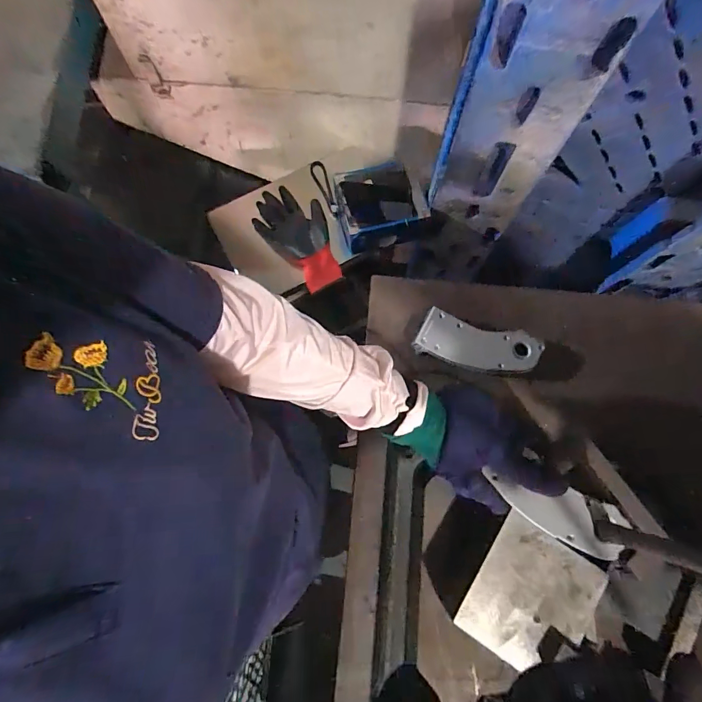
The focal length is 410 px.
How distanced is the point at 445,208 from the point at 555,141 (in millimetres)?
216

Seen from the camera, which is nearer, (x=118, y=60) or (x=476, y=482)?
(x=476, y=482)

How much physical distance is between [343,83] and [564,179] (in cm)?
46.0

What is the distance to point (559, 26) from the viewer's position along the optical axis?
0.41 m

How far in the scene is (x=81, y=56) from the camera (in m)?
0.69

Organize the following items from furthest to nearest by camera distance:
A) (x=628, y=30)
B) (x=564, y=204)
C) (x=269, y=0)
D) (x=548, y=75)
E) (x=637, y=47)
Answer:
(x=564, y=204) > (x=269, y=0) > (x=637, y=47) > (x=548, y=75) > (x=628, y=30)

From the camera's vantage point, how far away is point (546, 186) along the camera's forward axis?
83.1 centimetres

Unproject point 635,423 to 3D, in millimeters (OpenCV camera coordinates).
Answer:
(420, 106, 610)

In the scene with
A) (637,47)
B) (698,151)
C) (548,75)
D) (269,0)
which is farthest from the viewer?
(698,151)

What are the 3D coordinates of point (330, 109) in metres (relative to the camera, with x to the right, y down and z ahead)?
(-0.039, -0.446, 0.751)

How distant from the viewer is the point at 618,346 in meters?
0.64

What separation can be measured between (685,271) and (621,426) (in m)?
0.40

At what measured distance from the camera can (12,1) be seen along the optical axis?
591mm

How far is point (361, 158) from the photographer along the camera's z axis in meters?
0.86

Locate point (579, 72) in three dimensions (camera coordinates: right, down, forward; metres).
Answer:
(0.253, -0.309, 0.449)

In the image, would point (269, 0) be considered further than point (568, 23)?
Yes

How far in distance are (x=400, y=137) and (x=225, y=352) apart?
0.67 meters

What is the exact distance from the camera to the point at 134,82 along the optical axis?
72.5cm

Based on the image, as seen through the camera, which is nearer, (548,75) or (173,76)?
(548,75)

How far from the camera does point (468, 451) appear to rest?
1.474 feet

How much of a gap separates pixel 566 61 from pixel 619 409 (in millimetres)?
472

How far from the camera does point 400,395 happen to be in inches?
16.56

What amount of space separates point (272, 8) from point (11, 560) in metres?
0.74
